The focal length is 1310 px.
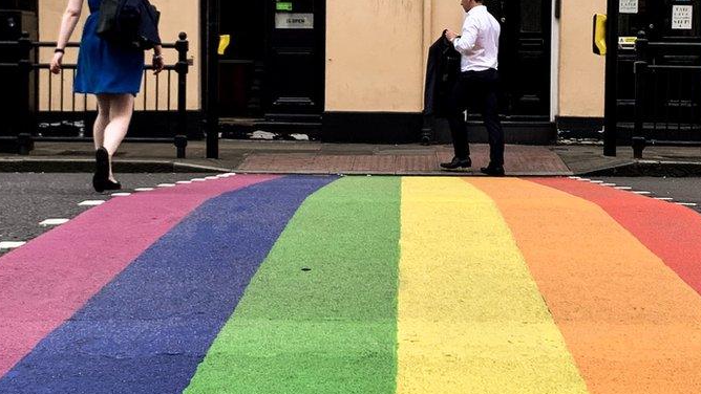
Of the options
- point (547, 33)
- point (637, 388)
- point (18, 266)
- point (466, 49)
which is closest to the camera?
point (637, 388)

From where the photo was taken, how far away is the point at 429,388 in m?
4.34

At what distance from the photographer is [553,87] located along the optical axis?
16044 millimetres

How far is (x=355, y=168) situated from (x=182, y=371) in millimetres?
7986

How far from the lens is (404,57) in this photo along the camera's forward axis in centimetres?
1616

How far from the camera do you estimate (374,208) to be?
8062 millimetres

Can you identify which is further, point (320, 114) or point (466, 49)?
point (320, 114)

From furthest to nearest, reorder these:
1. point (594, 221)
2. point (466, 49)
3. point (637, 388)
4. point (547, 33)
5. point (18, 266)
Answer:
1. point (547, 33)
2. point (466, 49)
3. point (594, 221)
4. point (18, 266)
5. point (637, 388)

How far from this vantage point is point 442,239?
6942mm

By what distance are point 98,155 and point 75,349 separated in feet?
14.7

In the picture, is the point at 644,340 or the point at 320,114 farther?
the point at 320,114

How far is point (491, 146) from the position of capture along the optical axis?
39.3 ft

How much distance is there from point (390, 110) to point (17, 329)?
11.3 metres

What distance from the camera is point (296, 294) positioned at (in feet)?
18.7

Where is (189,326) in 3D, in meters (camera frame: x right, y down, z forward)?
(-0.63, 0.51, 5.17)

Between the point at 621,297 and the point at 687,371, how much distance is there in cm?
115

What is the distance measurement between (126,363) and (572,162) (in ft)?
29.3

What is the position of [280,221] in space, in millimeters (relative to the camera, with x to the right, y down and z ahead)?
(-394, 139, 7442)

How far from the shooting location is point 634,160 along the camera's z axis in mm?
12516

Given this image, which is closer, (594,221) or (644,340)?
(644,340)

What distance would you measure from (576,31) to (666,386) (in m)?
11.8

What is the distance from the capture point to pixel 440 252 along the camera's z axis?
661cm

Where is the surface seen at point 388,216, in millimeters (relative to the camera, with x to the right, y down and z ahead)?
(225, 114, 7694)
